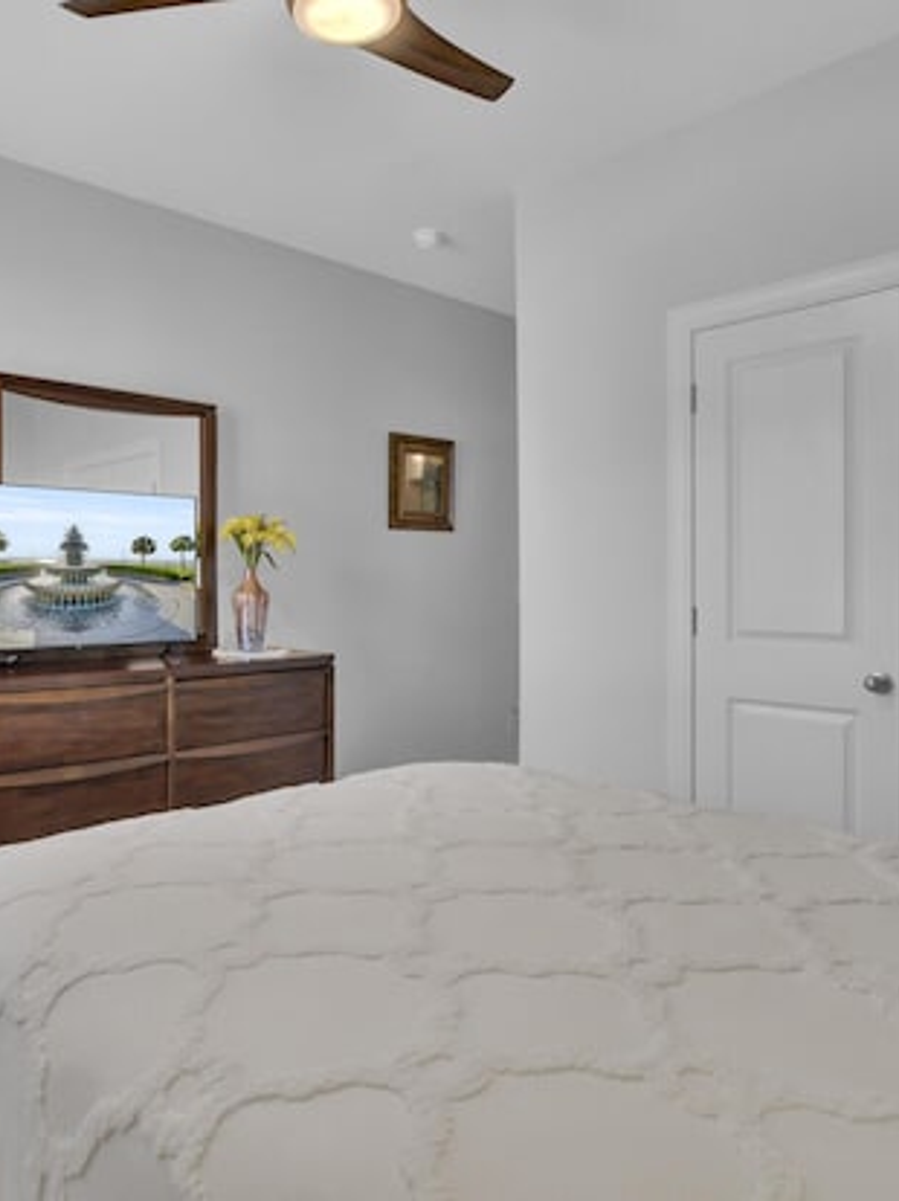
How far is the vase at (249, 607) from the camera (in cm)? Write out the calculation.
Endpoints: (251, 571), (251, 653)
Actual size ≈ 32.1 cm
Apparent size = 653 - 571 = 82 px
Focal length ≈ 940 px
Depth = focal length * actual size / apparent size = 940 * 32.1 / 82 = 368.0 cm
